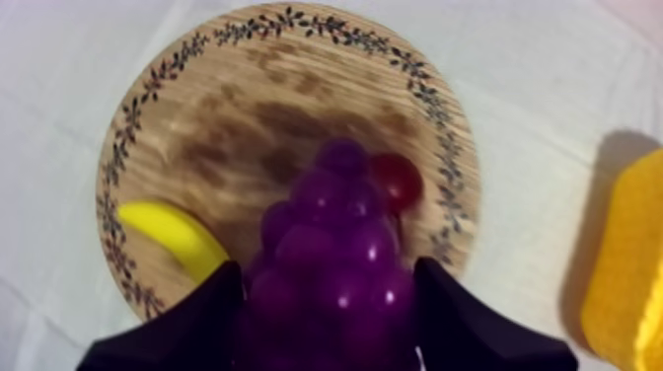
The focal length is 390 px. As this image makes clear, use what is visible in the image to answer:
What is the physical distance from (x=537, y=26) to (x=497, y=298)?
0.847 feet

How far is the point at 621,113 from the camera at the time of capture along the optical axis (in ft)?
1.029

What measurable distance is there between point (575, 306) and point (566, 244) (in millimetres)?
59

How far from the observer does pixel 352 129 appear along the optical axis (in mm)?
292

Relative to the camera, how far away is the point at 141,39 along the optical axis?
29.5cm

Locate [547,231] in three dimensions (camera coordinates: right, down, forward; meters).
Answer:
(0.176, 0.039, 0.295)

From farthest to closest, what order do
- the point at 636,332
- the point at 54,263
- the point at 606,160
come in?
the point at 606,160
the point at 54,263
the point at 636,332

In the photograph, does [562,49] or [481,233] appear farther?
[562,49]

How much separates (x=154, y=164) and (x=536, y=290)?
332mm

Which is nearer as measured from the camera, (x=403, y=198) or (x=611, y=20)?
(x=403, y=198)

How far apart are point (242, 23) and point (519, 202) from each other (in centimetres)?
27.5

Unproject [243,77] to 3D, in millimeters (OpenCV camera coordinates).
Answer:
(-79, -87, 292)

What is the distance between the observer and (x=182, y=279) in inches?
10.44

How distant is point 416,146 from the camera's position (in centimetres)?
28.8

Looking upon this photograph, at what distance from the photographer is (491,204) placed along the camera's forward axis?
0.294m

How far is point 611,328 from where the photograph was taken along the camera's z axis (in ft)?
0.737

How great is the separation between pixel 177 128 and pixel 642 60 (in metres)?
0.489

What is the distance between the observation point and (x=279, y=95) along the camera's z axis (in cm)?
29.3

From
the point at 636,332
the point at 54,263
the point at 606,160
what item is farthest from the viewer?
the point at 606,160

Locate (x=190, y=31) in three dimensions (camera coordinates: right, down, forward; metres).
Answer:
(-0.129, -0.132, 0.290)

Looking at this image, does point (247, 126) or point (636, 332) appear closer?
point (636, 332)

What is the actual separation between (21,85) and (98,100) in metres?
0.117

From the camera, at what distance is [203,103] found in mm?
288
